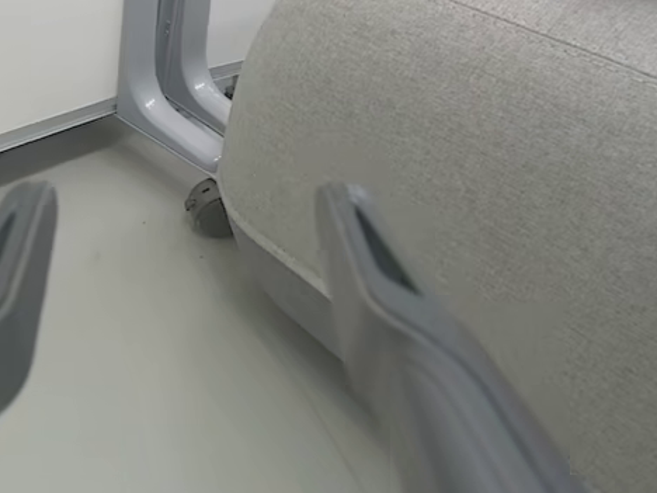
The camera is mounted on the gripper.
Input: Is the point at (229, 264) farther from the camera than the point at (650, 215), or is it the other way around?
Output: the point at (229, 264)
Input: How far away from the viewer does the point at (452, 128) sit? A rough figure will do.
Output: 15 inches
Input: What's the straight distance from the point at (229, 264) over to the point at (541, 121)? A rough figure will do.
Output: 15 inches
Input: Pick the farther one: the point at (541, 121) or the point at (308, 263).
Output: the point at (308, 263)
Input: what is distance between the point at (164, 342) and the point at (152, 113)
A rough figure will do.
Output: 10 inches
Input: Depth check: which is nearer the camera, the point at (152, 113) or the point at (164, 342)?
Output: the point at (164, 342)
